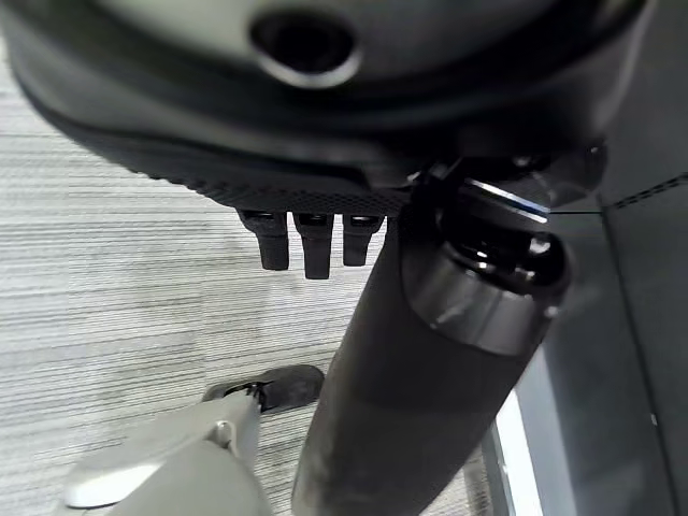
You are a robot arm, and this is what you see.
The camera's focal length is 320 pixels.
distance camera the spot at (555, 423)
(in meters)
It's about 0.561 m away.

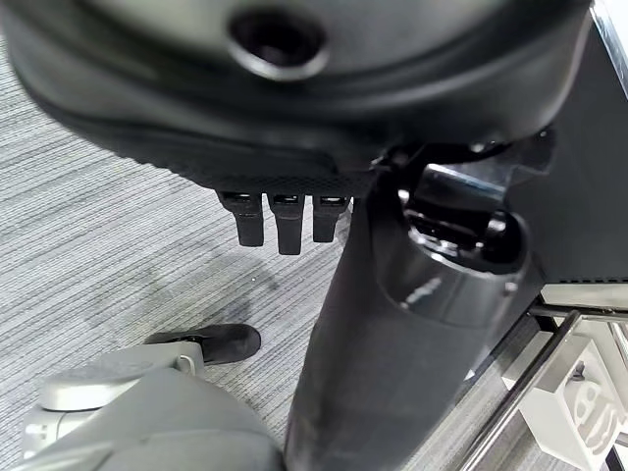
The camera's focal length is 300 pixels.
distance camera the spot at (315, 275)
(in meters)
It's about 0.697 m away.

